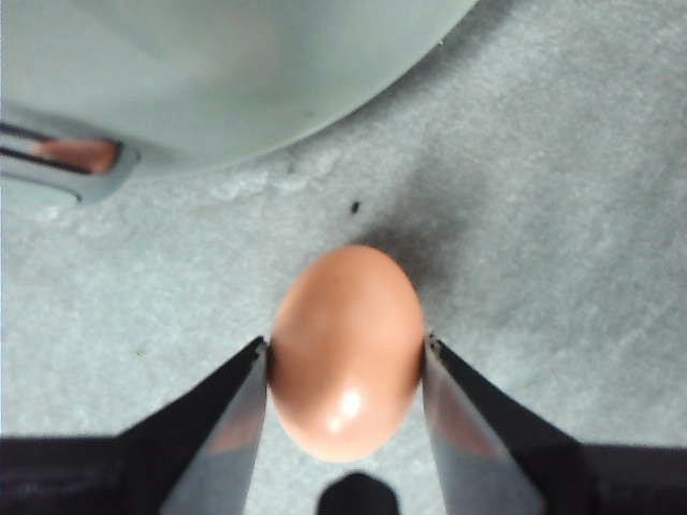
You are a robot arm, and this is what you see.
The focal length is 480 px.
Q: How long is the egg in actual size? Use millimeters.
A: 55
Q: What does the egg measure across? Use millimeters.
A: 38
Q: If I'm looking through this camera, how far away is the egg? Use millimeters.
A: 113
